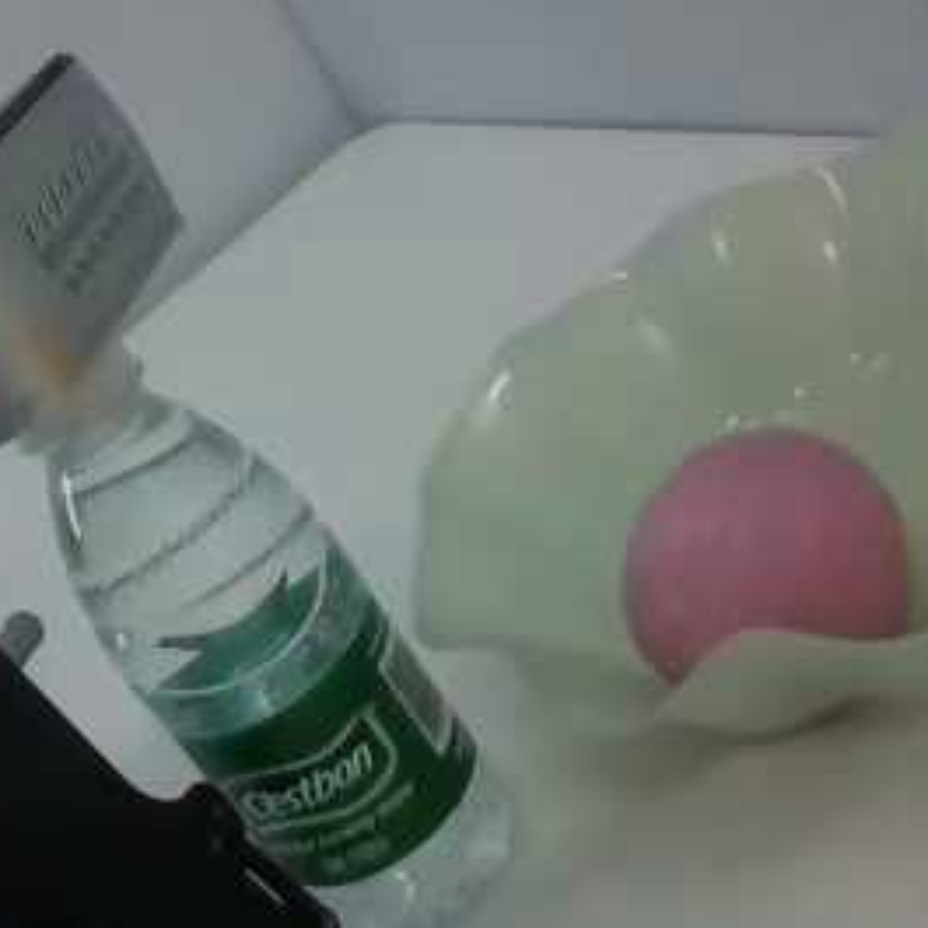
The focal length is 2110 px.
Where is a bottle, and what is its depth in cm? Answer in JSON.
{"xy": [229, 611], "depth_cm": 47.8}
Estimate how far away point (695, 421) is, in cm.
59.8
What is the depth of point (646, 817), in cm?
51.3
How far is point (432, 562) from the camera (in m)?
0.55
